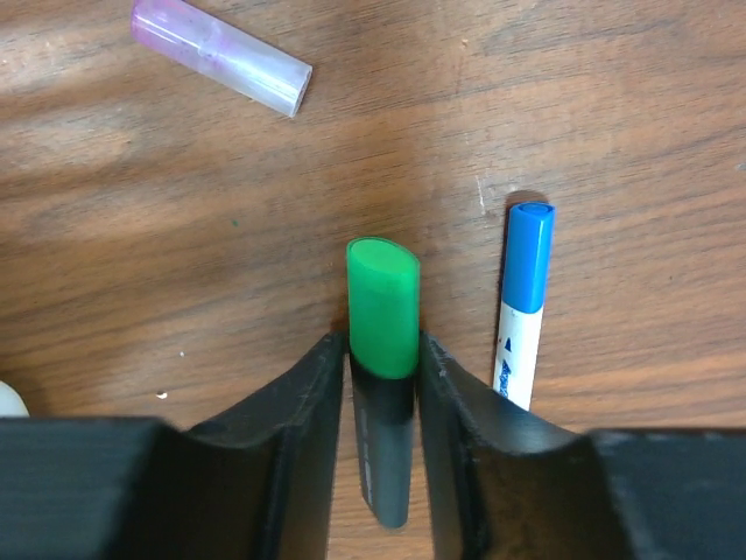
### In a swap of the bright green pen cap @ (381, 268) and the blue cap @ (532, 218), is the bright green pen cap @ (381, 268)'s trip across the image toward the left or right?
Right

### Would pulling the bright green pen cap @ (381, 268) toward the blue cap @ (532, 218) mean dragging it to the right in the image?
Yes

